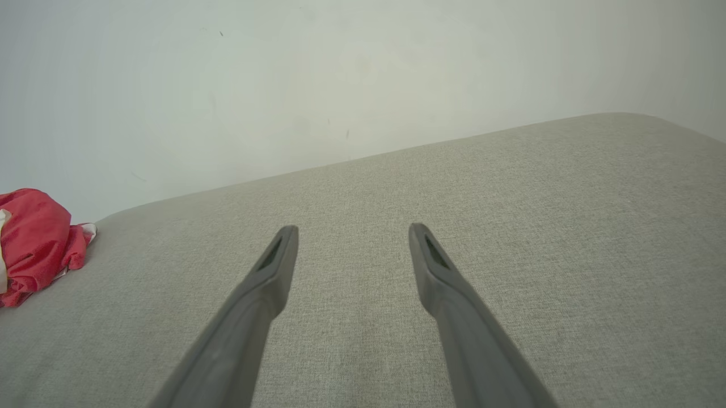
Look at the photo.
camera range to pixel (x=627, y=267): 0.180 meters
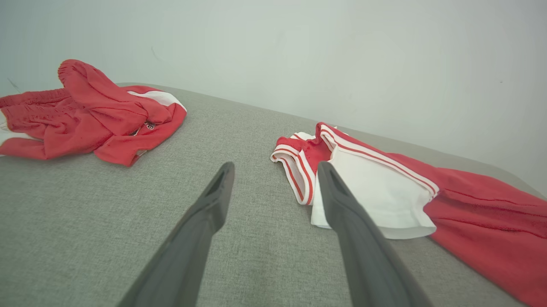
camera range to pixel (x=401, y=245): 0.218 meters
